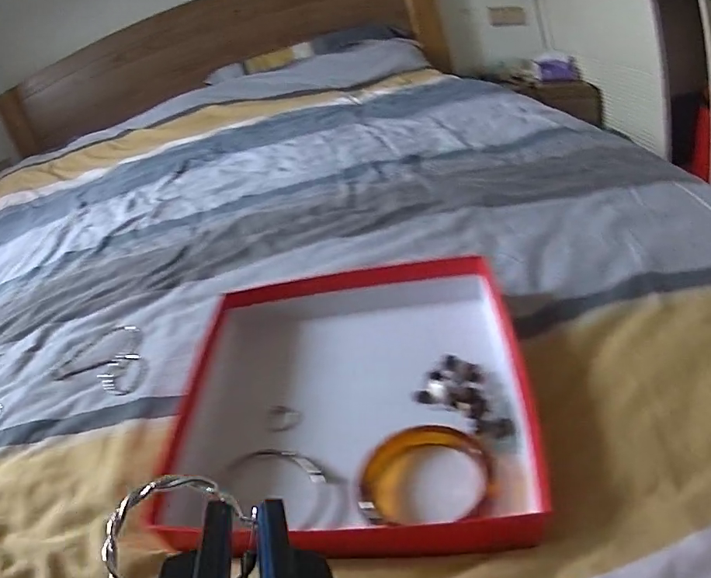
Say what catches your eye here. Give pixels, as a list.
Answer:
- twisted silver bracelet (128, 527)

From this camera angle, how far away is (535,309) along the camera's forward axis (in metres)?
0.341

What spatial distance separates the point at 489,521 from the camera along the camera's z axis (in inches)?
7.37

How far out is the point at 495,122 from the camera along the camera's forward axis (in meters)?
0.827

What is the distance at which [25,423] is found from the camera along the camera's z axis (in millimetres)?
336

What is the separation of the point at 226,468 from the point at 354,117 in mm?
928

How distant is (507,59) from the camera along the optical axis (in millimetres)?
1863

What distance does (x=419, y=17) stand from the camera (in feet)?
5.490

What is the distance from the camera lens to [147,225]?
71.8cm

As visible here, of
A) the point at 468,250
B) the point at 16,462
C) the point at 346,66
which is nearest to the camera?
the point at 16,462

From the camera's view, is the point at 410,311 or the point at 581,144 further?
the point at 581,144

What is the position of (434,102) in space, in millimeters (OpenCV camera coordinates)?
(202, -443, 1064)

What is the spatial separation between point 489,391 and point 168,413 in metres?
0.226

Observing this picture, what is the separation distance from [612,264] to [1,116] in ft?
7.376

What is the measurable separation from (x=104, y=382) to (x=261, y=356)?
0.150 metres

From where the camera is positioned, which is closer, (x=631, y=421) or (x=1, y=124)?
(x=631, y=421)

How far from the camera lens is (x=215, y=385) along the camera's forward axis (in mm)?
321

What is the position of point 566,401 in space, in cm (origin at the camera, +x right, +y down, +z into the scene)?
(13.1, 6.0, 26.5)
